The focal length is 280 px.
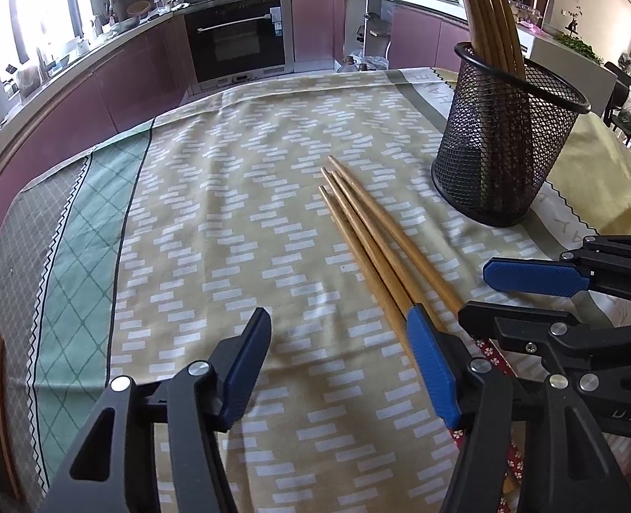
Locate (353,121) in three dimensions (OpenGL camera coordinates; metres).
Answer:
(0.032, 0.117, -0.226)

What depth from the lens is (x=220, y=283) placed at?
14.7cm

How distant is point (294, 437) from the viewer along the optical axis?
0.103 m

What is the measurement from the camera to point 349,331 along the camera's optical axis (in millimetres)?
130

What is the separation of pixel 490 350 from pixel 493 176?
0.320 ft

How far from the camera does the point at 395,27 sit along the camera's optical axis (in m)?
0.971

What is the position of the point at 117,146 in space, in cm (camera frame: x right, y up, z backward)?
(-22.0, 11.4, -23.7)

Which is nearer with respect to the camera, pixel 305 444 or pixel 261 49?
pixel 305 444

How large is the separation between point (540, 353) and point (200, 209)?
0.656 ft

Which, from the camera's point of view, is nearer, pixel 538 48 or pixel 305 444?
pixel 305 444

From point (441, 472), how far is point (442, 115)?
28.8 cm

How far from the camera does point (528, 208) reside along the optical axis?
15.6 centimetres

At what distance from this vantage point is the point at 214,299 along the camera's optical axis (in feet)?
0.465

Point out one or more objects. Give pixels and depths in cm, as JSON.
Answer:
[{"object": "holder", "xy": [502, 148], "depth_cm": 12.1}, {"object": "desk", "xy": [225, 217], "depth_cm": 17.4}, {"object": "loose chopsticks", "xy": [373, 245], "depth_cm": 15.2}]

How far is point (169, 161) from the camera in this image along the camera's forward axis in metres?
0.211

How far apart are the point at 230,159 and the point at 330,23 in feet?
7.654

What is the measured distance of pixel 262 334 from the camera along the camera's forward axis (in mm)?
107

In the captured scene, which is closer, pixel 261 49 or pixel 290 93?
pixel 290 93
